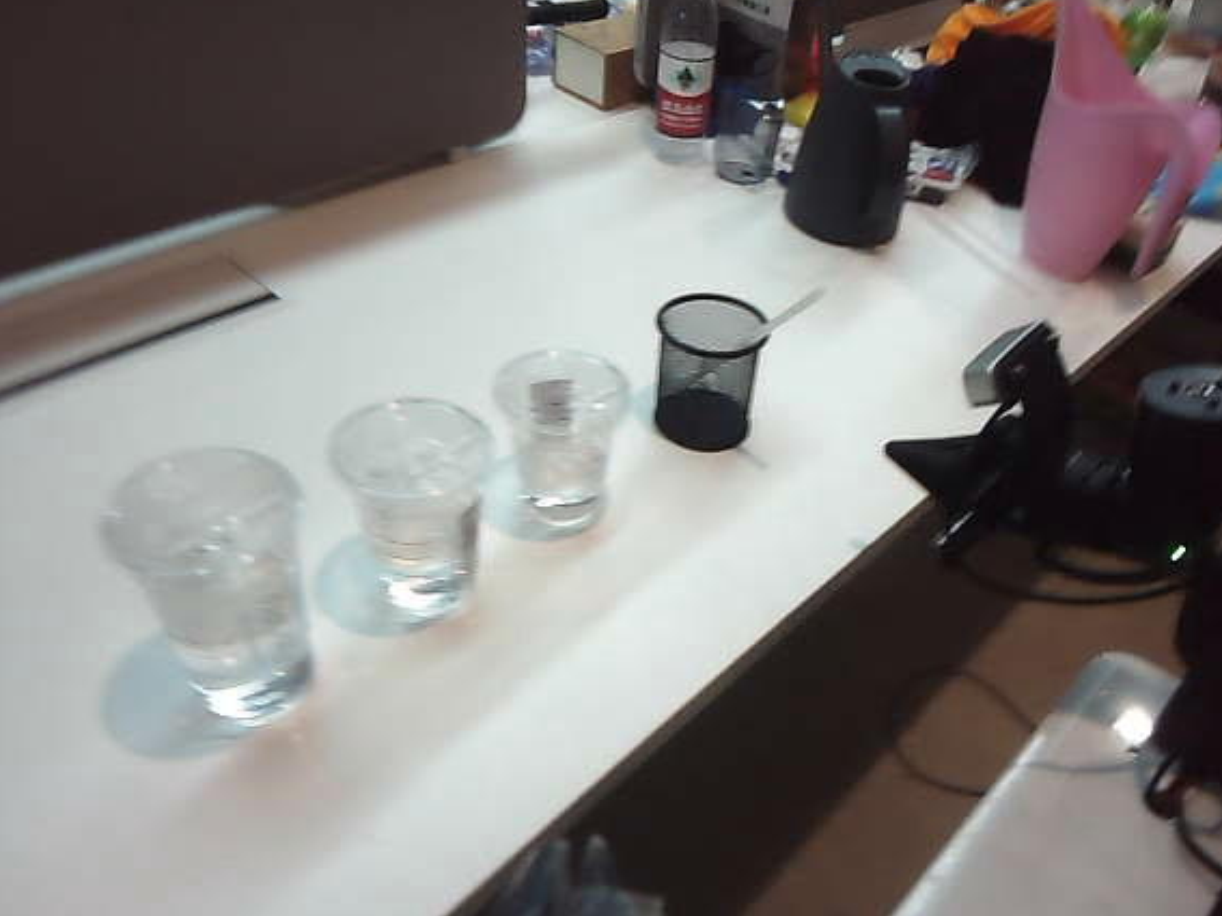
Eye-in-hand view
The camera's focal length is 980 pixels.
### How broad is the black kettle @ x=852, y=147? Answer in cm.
11.4 cm.

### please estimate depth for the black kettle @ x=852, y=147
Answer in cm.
102.6 cm.

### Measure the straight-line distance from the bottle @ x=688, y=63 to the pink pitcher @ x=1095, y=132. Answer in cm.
45.4 cm.

